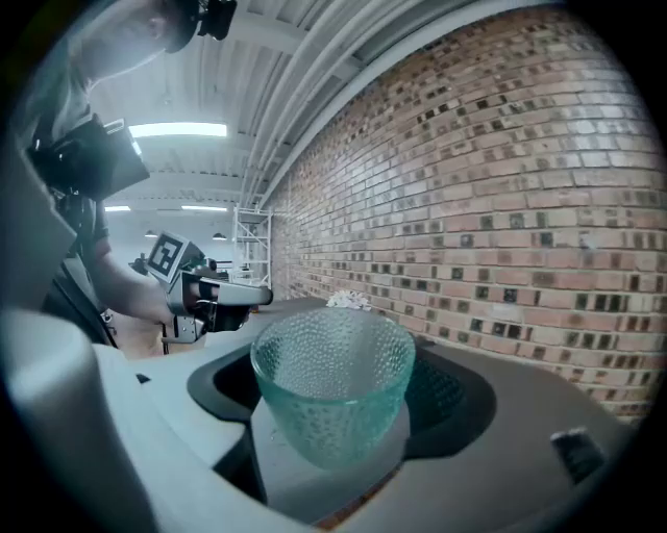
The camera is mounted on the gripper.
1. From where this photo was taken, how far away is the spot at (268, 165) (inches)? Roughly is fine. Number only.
80
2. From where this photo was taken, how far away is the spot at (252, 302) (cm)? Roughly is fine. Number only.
20
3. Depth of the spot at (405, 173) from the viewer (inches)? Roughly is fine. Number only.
25
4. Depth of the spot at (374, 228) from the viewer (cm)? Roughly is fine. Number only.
81
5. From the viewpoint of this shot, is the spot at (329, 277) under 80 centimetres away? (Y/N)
N
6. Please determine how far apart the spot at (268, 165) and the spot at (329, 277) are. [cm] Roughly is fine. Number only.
204
